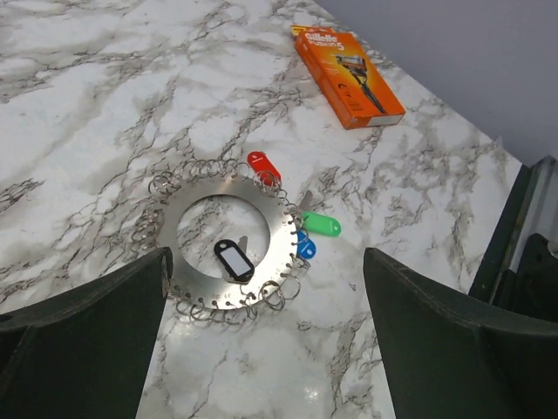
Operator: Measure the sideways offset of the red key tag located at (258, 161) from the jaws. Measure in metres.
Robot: Estimate: 0.02 m left.
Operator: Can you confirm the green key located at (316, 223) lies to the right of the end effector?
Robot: yes
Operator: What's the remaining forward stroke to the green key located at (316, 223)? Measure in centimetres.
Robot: Approximately 14 cm.
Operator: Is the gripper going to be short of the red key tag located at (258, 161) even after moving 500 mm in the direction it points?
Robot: no
